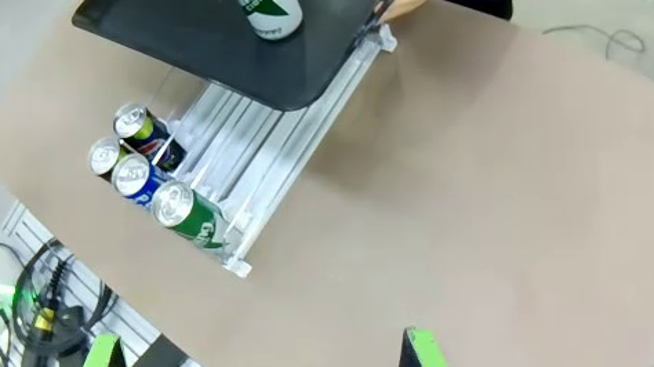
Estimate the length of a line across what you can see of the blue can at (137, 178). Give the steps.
Real size ≈ 4.7 cm
Edge pixels: (124, 197), (149, 164)
Apparent size = √((149 - 124)² + (197 - 164)²) = 41 px
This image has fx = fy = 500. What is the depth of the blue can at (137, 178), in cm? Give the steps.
Distance = focal length · real size / apparent size = 500 · 4.7 / 41 = 57.3 cm
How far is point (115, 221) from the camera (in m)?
0.722
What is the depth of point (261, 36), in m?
0.514
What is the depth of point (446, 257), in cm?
53.8
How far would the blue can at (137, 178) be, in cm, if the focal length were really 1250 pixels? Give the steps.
Distance = focal length · real size / apparent size = 1250 · 4.7 / 41 = 143.3 cm
